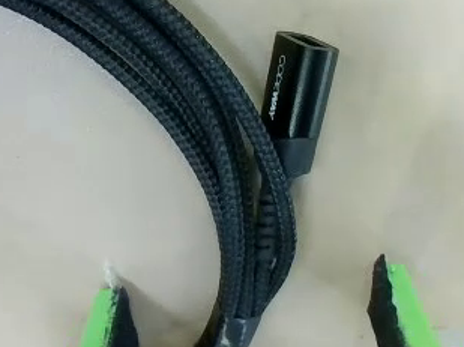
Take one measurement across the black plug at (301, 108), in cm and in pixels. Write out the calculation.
Actual span ≈ 1.5 cm
Endpoints: (263, 101), (325, 113)
Span in the image = √((325 − 263)² + (113 − 101)²) = 63 px
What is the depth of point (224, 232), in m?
0.134
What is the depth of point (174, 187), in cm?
14.1
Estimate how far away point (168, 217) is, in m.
0.144
